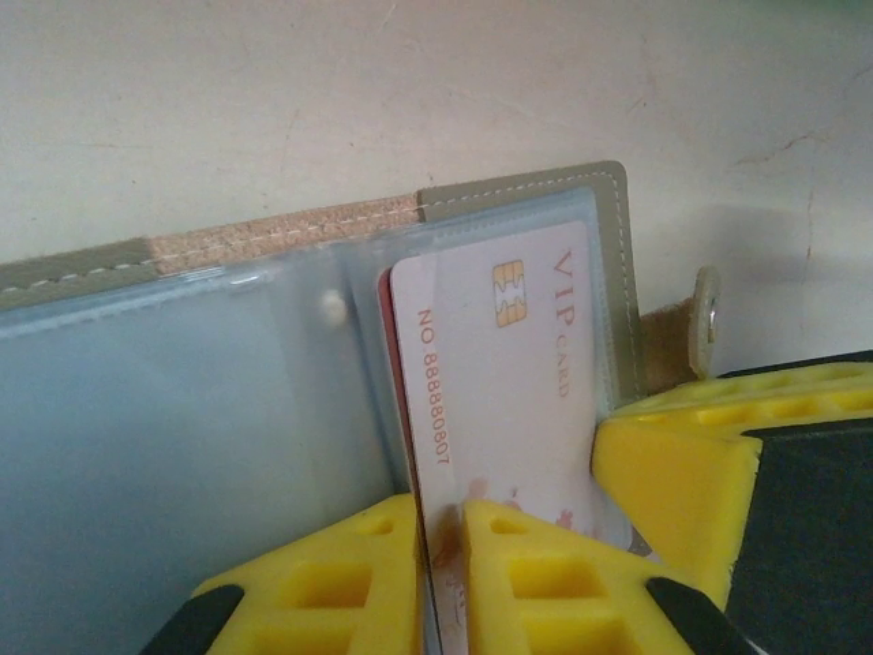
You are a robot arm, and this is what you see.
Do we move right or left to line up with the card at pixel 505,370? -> right
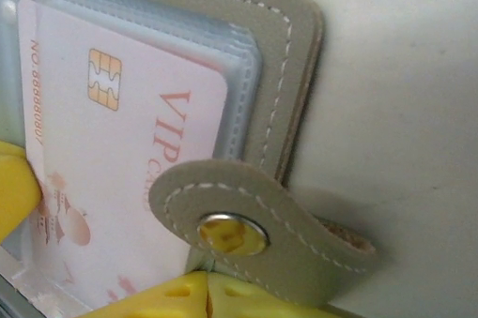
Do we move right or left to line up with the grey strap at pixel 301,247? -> right
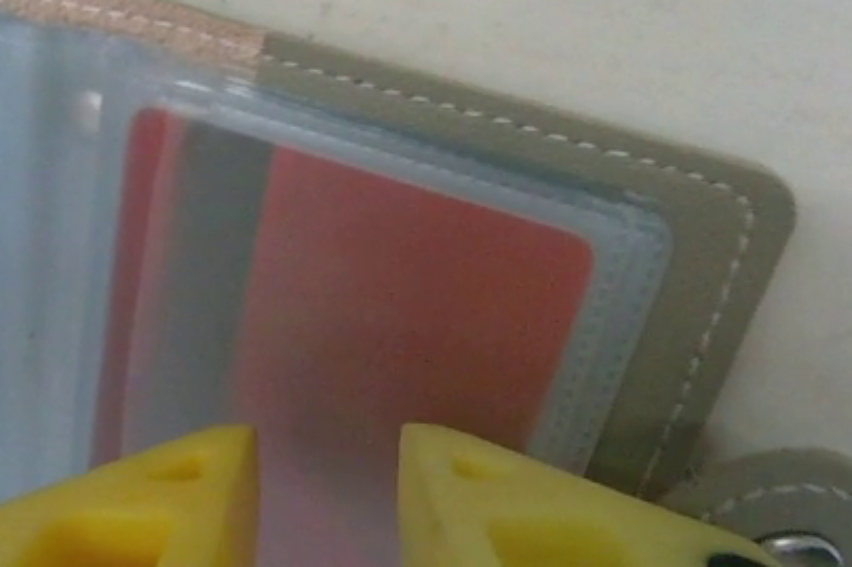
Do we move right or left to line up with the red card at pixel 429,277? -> right
